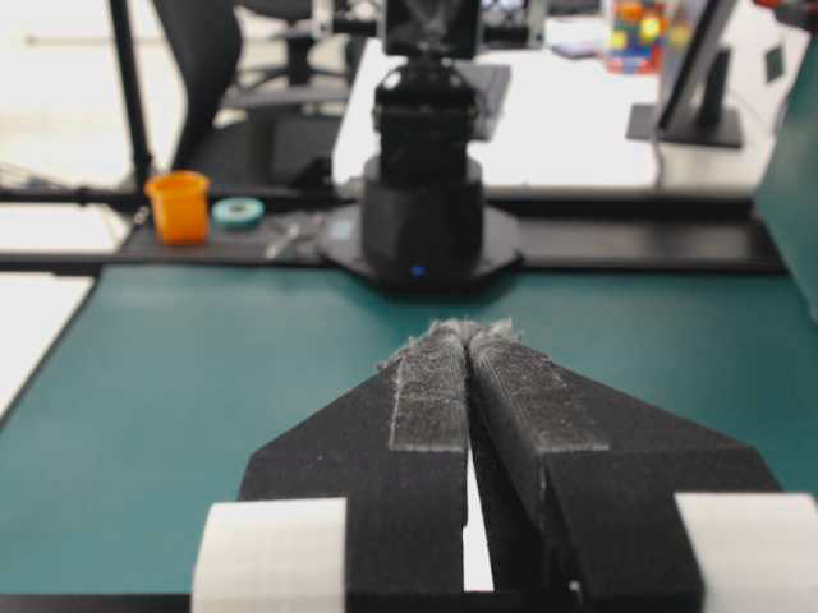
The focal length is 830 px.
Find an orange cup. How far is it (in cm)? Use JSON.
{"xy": [179, 206], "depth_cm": 85.9}
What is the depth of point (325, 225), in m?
0.899
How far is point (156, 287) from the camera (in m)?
0.795
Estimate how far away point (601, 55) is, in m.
1.669
